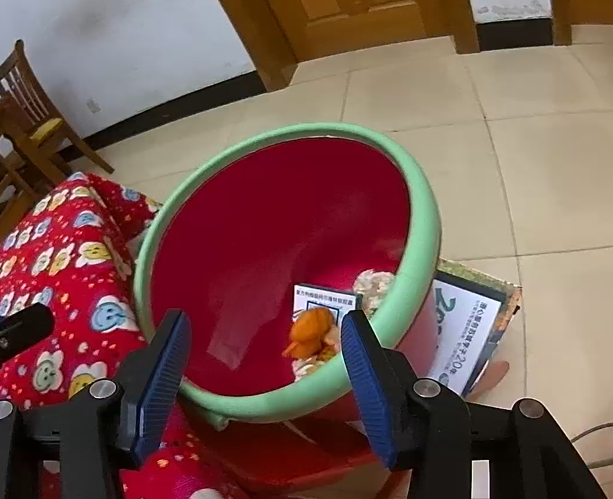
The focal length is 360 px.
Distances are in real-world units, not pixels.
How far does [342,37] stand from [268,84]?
16.57 inches

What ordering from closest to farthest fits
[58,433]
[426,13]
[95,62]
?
[58,433], [426,13], [95,62]

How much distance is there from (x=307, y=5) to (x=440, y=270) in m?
1.48

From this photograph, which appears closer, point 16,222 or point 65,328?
point 65,328

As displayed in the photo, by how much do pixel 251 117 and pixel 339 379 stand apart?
4.897ft

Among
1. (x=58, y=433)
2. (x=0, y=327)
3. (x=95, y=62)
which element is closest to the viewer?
(x=58, y=433)

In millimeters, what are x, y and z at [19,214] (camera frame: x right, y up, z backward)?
(-1088, 114, -1074)

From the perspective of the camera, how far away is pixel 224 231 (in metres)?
0.36

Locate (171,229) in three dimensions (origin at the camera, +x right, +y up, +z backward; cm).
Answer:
(-12.3, 1.7, -31.9)

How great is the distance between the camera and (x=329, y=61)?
5.131 ft

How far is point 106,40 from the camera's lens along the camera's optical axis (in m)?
1.42

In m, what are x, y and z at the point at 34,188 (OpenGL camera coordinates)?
(-1.184, 0.249, -1.262)

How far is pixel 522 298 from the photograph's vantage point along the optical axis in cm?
64.8

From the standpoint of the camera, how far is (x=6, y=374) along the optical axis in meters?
0.22

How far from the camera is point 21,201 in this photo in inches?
42.58

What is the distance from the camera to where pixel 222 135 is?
1.51m

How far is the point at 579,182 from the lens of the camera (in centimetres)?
72.9

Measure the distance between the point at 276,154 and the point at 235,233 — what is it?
0.307ft

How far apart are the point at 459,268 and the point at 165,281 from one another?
346 millimetres

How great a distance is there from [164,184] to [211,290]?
1245mm

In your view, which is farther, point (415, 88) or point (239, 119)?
point (239, 119)

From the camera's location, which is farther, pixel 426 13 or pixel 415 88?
pixel 426 13

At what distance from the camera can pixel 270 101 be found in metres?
1.53
